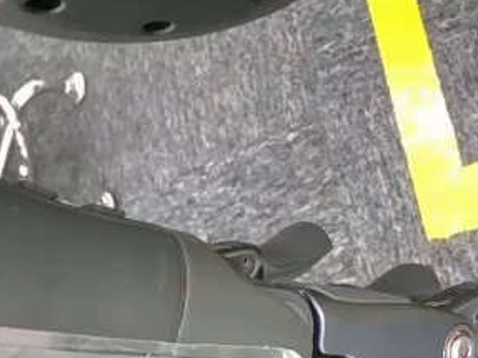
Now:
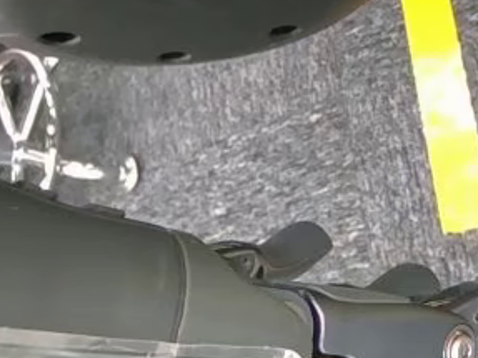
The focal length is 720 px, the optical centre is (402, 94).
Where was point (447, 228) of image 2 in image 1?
[431, 235]
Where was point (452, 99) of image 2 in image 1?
[427, 106]
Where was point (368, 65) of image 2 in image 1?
[342, 80]
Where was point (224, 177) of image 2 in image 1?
[203, 204]
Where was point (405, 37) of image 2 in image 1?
[377, 49]
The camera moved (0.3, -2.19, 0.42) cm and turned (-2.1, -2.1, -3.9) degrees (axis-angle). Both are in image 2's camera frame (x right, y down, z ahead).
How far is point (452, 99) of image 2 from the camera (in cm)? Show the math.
Match in image 1: (427, 106)
Lens distortion: small
Corrected for the turn = (427, 106) rotated by (2.1, 2.1, 3.9) degrees = (453, 82)
Shift in y = 82 - 99 = -17 px
Pixels from centre = 82 - 94 = -12 px
Depth = (focal length * move down - pixels from centre * move ahead) / shift = (720 * (-2.19) - (-12) * 0.42) / (-17) = (-1576.8 - (-5.04)) / (-17) = -1571.76 / (-17) = 92.5 cm
